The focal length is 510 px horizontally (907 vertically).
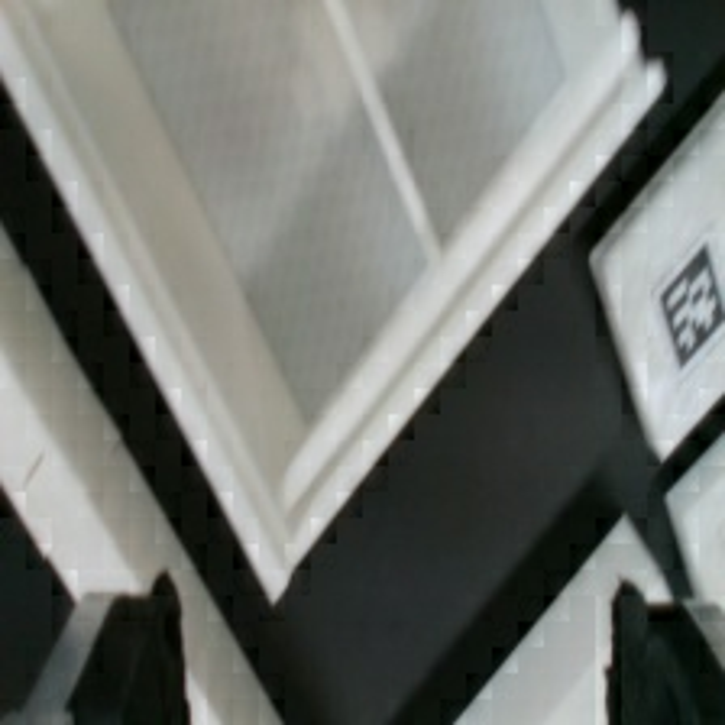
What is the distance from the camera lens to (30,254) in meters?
0.196

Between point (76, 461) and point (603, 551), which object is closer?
point (76, 461)

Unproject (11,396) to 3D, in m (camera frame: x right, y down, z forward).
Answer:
(-0.119, 0.007, 0.171)

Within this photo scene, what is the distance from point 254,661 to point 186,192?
118 mm

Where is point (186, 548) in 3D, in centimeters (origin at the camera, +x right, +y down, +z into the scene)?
(-7.7, 4.6, 21.8)

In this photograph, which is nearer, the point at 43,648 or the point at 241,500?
the point at 241,500

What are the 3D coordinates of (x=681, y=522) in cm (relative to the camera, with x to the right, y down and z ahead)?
(13.8, 4.1, 22.6)

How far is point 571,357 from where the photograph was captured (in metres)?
0.212

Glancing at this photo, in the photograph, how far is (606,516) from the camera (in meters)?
0.224

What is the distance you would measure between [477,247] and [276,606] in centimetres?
13.1

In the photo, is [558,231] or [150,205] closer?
[150,205]

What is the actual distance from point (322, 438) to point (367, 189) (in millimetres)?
65

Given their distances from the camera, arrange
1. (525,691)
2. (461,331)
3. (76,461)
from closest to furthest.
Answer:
1. (461,331)
2. (76,461)
3. (525,691)

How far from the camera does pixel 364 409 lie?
0.520 ft

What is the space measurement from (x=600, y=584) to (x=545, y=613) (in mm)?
25

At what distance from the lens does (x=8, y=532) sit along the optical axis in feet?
0.701

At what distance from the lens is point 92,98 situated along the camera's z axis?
0.517 feet

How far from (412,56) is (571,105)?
0.064m

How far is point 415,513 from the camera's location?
221 mm

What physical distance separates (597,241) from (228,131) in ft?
0.478

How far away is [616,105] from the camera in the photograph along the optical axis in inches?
5.62

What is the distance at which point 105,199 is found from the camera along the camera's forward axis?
0.472 ft

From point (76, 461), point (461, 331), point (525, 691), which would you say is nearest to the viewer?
point (461, 331)
